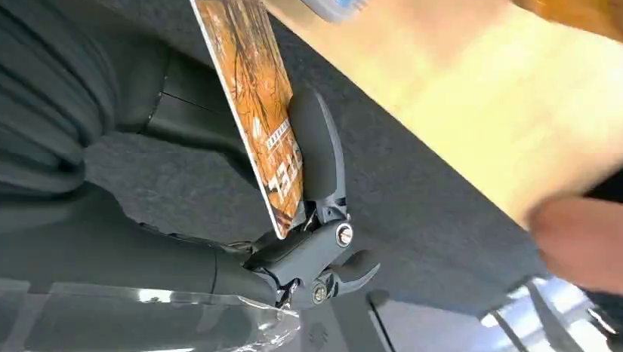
how far between the spot at pixel x=428, y=344 and the spot at pixel x=483, y=16
Report lengths in cm.
=> Around 383.9 cm, point to point.
Distance, the spot at pixel x=176, y=173 to the spot at pixel x=295, y=59? Report lengths in cm.
=> 56.0 cm or so.
Compute the depth of the spot at pixel x=161, y=216 in camera coordinates. Report lengths in cm.
=> 122.5 cm or so.
which one is more distant the spot at pixel x=295, y=59 or the spot at pixel x=483, y=16
=> The spot at pixel x=295, y=59 is the farther one.
